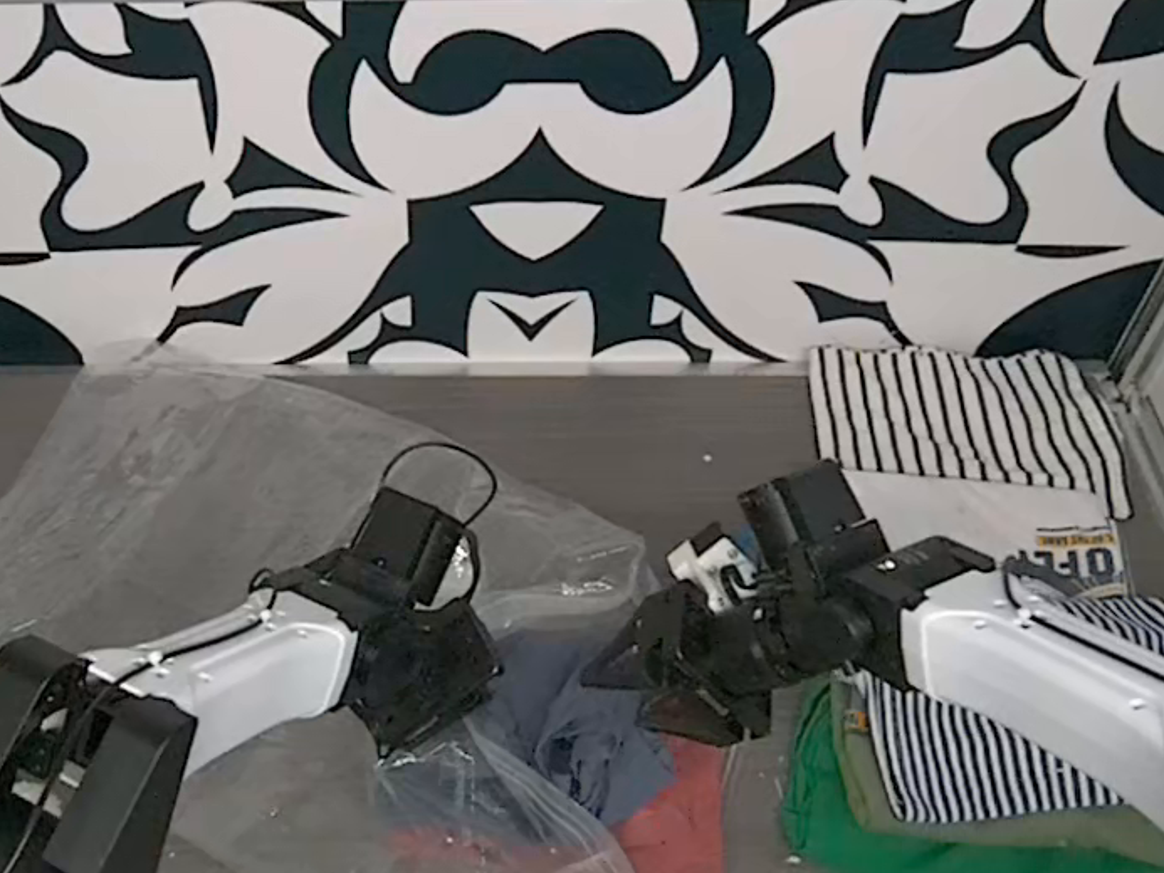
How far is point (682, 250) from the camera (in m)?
1.172
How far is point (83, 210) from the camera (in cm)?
112.7
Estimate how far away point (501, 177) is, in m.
1.111
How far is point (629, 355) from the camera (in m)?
1.261
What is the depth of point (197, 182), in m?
1.113
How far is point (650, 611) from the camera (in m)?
0.822
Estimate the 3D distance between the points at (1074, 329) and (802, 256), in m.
0.299
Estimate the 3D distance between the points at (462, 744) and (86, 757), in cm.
38.4
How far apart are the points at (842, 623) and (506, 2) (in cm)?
57.2
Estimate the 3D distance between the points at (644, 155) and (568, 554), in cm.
36.7
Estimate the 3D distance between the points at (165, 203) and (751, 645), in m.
0.663
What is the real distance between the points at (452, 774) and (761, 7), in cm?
63.4
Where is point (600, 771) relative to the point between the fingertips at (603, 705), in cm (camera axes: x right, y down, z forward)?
-0.3, 4.3, -0.8
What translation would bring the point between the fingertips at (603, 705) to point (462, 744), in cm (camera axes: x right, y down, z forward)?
-9.7, 3.1, 2.5
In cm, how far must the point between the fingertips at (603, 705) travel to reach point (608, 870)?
11.1
